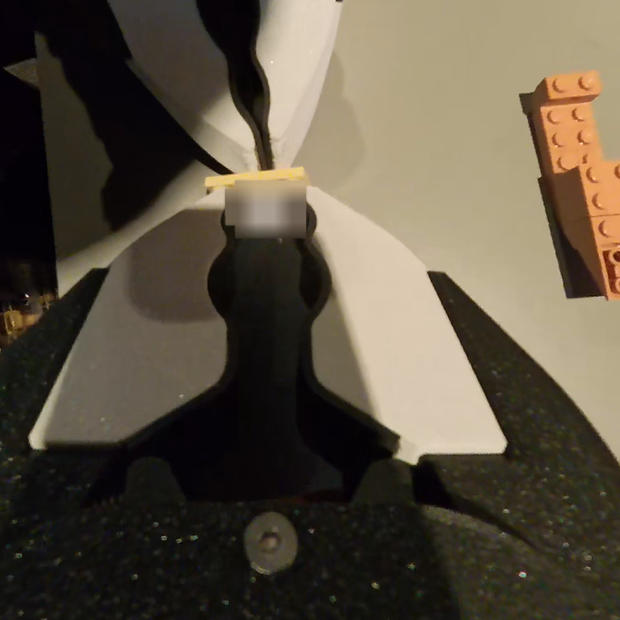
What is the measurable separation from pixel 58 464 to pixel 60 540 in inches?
0.50

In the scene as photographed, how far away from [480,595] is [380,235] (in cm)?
6.9

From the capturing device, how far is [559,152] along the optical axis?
0.15 meters

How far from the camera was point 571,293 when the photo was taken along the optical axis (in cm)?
15.4

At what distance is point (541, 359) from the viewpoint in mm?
153

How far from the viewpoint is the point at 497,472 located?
0.07 m

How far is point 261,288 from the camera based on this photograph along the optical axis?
153 mm

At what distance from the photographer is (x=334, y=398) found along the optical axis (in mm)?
74

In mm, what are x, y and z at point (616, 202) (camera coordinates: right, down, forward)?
(88, -33, 137)

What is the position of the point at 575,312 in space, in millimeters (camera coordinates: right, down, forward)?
(82, -2, 154)

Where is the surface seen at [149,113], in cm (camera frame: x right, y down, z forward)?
(-6.0, -7.4, 15.6)

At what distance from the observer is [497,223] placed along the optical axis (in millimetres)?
155

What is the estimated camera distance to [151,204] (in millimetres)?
155

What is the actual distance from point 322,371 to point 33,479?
0.04 m

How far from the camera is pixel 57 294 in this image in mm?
166
